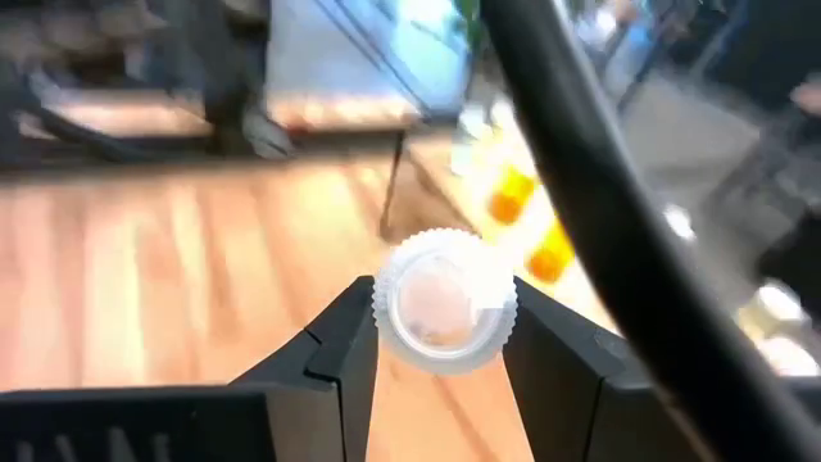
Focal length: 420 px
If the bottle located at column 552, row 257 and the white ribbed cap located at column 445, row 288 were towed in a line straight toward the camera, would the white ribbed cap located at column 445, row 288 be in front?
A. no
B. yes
B.
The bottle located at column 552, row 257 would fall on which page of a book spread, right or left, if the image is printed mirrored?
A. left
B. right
A.
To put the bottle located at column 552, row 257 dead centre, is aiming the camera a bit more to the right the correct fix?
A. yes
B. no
A.
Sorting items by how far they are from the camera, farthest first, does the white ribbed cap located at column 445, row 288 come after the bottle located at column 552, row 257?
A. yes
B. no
A.
